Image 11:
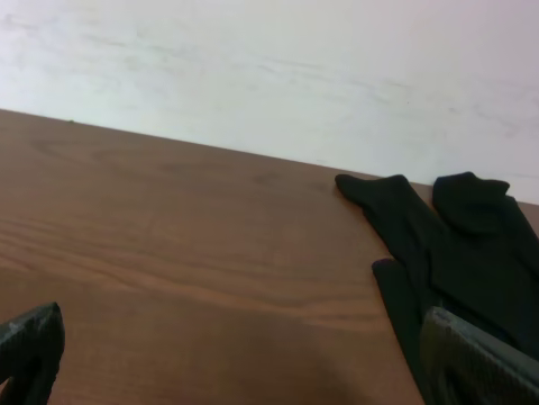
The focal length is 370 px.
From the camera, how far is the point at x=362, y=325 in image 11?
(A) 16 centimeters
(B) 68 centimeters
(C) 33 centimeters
(C)
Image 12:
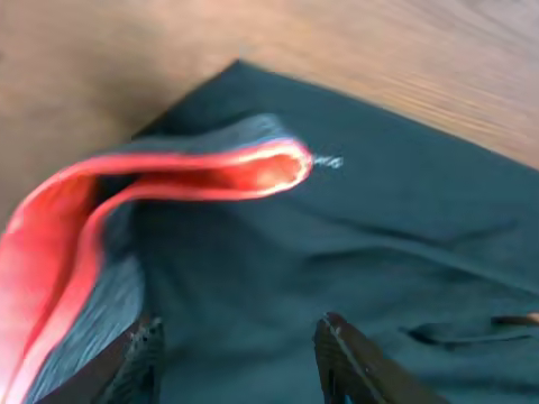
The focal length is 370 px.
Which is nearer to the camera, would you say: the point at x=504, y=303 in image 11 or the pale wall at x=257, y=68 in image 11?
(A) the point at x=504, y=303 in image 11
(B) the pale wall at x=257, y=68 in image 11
(A)
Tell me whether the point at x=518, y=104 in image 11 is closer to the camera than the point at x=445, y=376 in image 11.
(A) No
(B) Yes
(A)
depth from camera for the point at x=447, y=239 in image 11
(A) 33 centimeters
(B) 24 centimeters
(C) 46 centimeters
(C)
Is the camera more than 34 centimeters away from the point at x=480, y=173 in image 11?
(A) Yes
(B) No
(A)
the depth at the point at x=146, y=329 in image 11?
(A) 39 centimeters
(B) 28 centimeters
(B)
